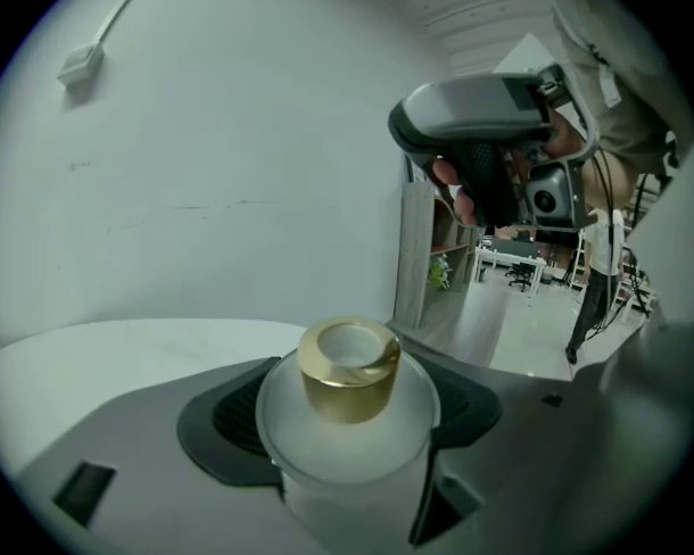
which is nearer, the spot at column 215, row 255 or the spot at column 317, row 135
The spot at column 215, row 255
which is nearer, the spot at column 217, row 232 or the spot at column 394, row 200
The spot at column 217, row 232
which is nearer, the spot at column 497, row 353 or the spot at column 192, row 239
The spot at column 192, row 239
